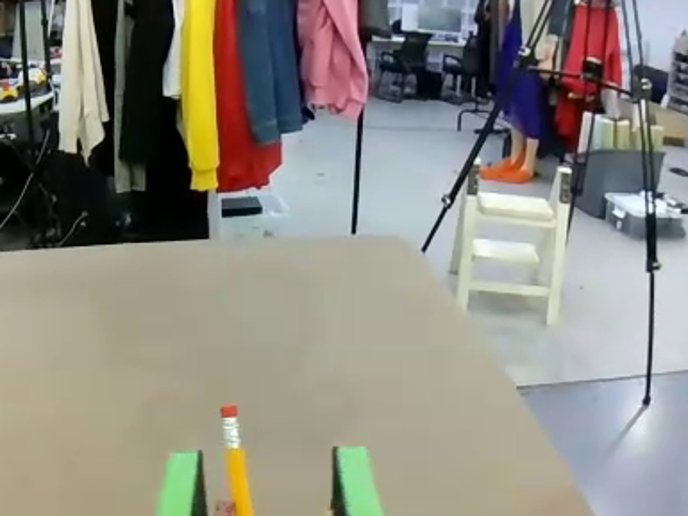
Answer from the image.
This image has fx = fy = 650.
distance camera to the clothes rack @ (208,22) - 5 feet.
distance camera to the white stool @ (513,243) - 9 feet.
distance camera to the surface at (67,174) - 9 feet.
distance camera to the surface at (560,102) - 13 feet.
distance camera to the surface at (665,324) - 9 feet.
